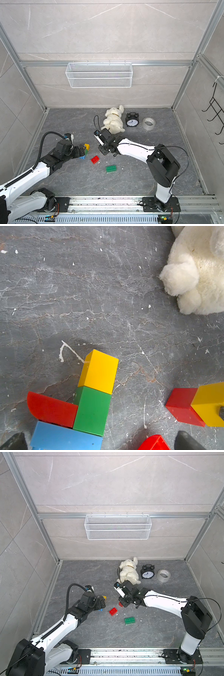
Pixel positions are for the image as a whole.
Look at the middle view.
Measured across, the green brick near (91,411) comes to thirty-one millimetres.
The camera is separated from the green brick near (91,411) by one hundred fifty-nine millimetres.
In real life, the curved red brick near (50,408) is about forty-four millimetres long.
